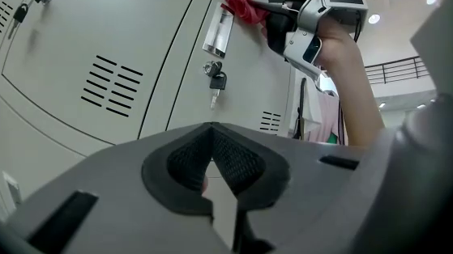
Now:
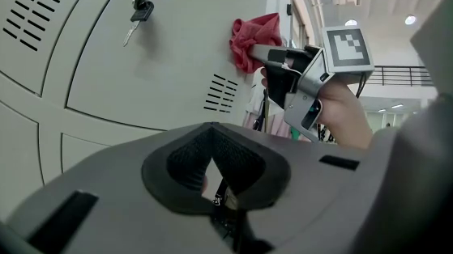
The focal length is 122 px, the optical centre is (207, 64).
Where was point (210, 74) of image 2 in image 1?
[260, 112]
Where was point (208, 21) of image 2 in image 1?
[256, 69]
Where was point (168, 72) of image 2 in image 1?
[233, 117]
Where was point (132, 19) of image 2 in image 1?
[211, 87]
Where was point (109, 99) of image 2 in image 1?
hidden
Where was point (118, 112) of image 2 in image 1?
hidden
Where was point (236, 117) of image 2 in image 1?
hidden
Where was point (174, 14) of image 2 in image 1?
[233, 71]
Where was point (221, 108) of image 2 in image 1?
hidden
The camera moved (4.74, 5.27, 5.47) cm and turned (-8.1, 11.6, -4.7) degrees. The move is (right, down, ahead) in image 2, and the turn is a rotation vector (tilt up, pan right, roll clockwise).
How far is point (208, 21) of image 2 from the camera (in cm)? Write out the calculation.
Match in image 1: (256, 69)
Lens distortion: small
With the camera's turn undone = (256, 69) rotated by (8.1, -11.6, 4.7) degrees = (229, 55)
Disparity in y = 55 - 21 = 34 px
Pixels from centre = 55 - 64 = -9 px
Depth = (focal length * move down - pixels from centre * move ahead) / disparity = (122 * 5.27 - (-9) * 5.47) / 34 = (642.94 - (-49.23)) / 34 = 692.17 / 34 = 20.4 cm
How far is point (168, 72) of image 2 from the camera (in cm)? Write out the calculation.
Match in image 1: (233, 117)
Lens distortion: small
With the camera's turn undone = (233, 117) rotated by (8.1, -11.6, 4.7) degrees = (204, 98)
Disparity in x = 204 - 168 = 36 px
Pixels from centre = 204 - 207 = -3 px
Depth = (focal length * move right - pixels from centre * move ahead) / disparity = (122 * 4.74 - (-3) * 5.47) / 36 = (578.28 - (-16.41)) / 36 = 594.69 / 36 = 16.5 cm
